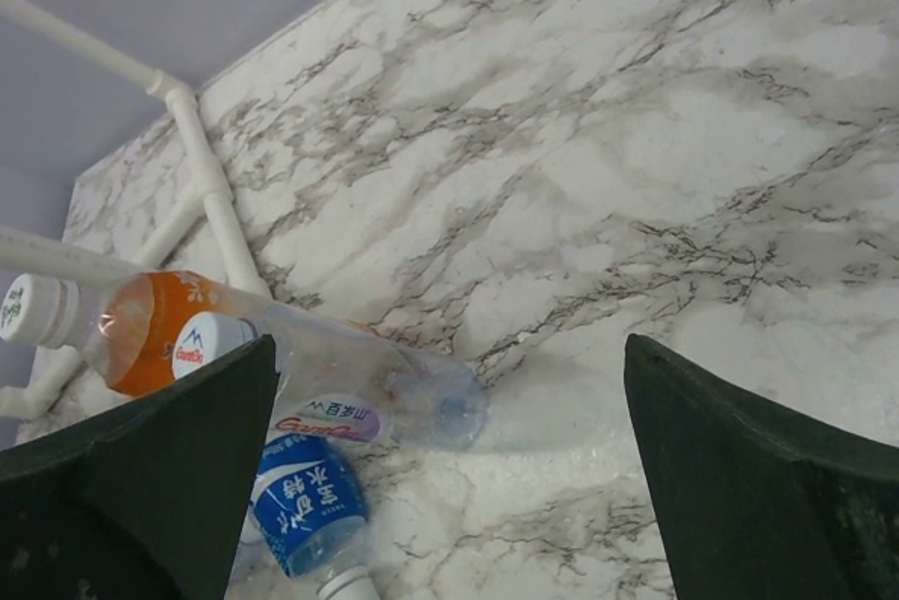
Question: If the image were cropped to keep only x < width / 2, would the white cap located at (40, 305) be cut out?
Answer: no

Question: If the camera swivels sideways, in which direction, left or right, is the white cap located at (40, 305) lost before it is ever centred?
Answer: right

